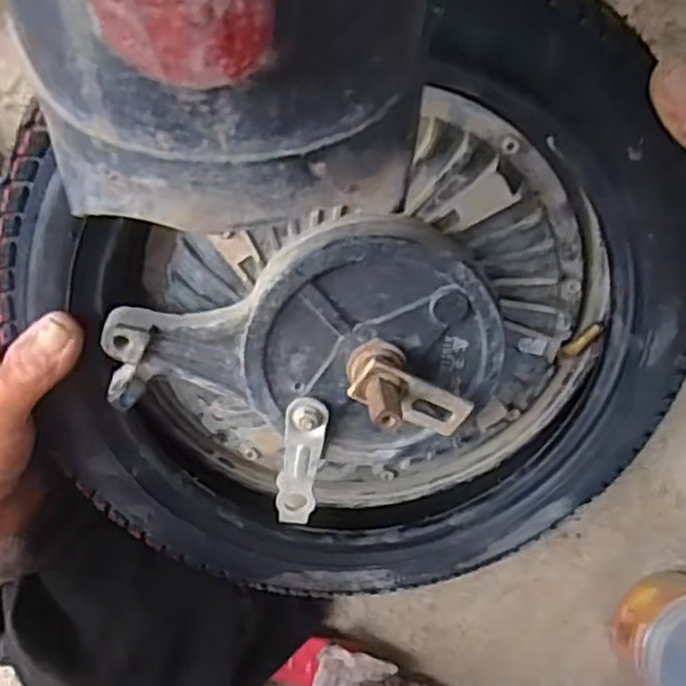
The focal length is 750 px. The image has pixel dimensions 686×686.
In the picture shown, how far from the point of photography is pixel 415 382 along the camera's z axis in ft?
1.122

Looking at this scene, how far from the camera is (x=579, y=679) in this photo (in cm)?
50.8

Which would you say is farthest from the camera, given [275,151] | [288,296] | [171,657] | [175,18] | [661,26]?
[661,26]

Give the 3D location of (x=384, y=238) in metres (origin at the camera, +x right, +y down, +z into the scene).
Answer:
(0.018, -0.044, 0.331)

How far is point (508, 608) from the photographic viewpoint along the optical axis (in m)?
0.509

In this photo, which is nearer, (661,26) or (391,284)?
(391,284)

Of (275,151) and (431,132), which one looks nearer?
(275,151)

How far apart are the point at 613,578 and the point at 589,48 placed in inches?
14.08

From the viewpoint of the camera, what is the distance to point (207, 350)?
1.152 feet

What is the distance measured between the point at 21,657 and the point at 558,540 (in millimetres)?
352

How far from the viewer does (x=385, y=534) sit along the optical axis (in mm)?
443

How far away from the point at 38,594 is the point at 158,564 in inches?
2.67

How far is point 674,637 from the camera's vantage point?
17.91 inches

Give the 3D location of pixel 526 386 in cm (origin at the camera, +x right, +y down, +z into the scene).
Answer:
(10.3, 2.5, 42.2)

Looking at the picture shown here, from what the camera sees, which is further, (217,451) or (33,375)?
(217,451)

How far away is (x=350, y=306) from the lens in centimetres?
34.4

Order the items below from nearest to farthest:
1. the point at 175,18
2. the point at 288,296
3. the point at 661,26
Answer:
1. the point at 175,18
2. the point at 288,296
3. the point at 661,26

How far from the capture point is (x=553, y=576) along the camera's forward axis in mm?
512

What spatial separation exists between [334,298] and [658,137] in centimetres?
15.8

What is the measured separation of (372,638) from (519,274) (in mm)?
278

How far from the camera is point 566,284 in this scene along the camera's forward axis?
0.398 m

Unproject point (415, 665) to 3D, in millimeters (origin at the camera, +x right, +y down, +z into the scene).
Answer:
(50, 223, 505)

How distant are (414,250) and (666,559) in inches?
13.20
